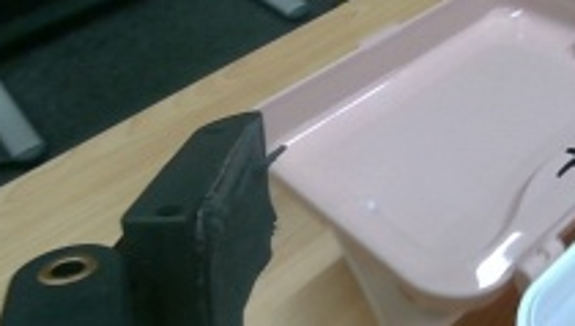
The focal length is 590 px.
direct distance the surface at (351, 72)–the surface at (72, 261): 257 mm.
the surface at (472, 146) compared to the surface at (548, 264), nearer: The surface at (548, 264).
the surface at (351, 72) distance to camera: 320 mm.
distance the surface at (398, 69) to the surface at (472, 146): 73 mm.
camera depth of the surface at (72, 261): 78 mm.
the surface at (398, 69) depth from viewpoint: 335 mm.
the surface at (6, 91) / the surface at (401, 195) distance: 1556 mm.
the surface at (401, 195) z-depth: 271 mm.
